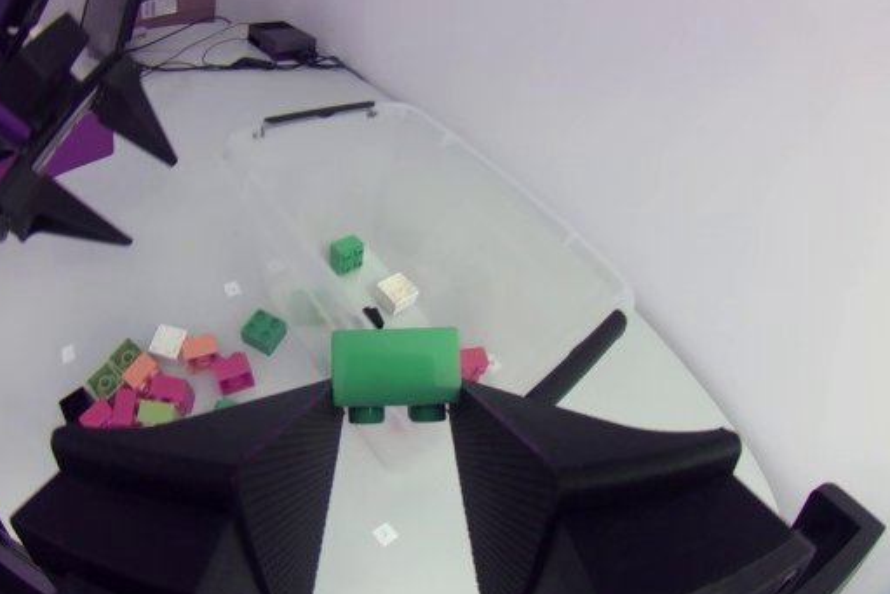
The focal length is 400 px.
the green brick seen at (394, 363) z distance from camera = 10 cm
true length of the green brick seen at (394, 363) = 3 cm
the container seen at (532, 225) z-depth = 29 cm
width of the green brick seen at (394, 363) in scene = 2 cm
